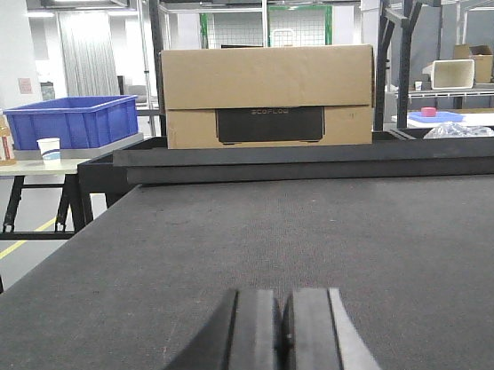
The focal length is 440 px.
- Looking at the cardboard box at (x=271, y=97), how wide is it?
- 0.7 feet
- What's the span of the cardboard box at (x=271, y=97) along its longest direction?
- 1.5 feet
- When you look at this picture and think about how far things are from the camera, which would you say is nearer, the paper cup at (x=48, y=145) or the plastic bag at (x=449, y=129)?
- the paper cup
